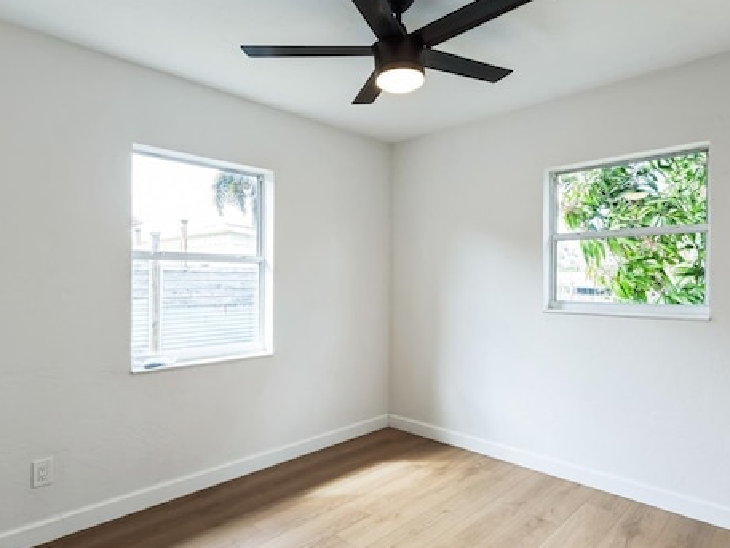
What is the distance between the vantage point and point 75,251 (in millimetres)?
2507

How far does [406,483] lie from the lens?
9.74 ft

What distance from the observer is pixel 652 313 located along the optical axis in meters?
2.73

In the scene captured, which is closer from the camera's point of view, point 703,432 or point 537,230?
point 703,432

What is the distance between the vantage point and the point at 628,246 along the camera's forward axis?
288 cm

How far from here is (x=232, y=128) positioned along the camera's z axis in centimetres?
315

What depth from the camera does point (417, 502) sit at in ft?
8.90

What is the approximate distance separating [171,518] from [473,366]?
86.1 inches

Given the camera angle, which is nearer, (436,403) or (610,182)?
(610,182)

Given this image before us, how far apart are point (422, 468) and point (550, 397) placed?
3.22 ft

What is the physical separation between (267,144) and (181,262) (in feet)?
3.28

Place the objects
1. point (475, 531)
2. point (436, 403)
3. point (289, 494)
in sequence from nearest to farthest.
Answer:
1. point (475, 531)
2. point (289, 494)
3. point (436, 403)

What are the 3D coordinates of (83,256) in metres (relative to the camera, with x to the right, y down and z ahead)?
(-1.45, -0.09, 2.53)

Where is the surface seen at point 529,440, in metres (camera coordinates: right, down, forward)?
(1.13, 1.14, 3.20)

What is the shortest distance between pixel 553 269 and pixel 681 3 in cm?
160

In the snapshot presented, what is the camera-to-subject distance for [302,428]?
350cm

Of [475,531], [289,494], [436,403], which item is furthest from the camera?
[436,403]

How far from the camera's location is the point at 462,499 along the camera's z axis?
274cm

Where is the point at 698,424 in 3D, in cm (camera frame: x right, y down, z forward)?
(180, 81, 250)

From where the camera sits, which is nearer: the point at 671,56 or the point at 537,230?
the point at 671,56

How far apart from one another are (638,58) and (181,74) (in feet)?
8.30

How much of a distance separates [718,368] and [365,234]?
2541 mm

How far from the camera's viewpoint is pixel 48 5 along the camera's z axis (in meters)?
2.20
